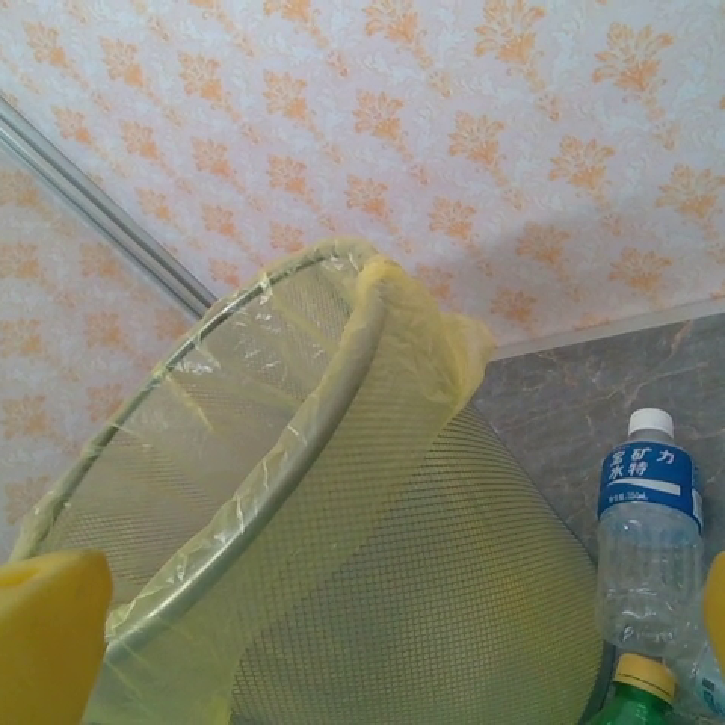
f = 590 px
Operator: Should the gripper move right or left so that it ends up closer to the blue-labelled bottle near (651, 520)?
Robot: Right.
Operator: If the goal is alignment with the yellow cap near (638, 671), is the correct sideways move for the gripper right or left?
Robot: Right.
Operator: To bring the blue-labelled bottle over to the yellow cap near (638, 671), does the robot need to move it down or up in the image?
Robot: Down.
